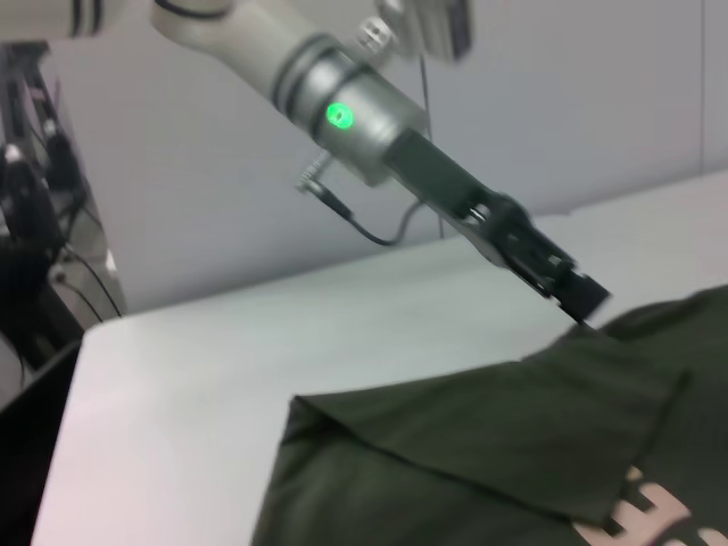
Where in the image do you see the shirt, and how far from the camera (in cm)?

column 478, row 444, 45.1 centimetres

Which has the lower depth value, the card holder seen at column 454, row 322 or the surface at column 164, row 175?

Not in the image.

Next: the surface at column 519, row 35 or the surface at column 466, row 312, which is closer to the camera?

The surface at column 466, row 312.

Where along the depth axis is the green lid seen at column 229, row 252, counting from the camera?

No green lid visible.

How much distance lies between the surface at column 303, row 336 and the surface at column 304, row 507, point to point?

25.9 centimetres.

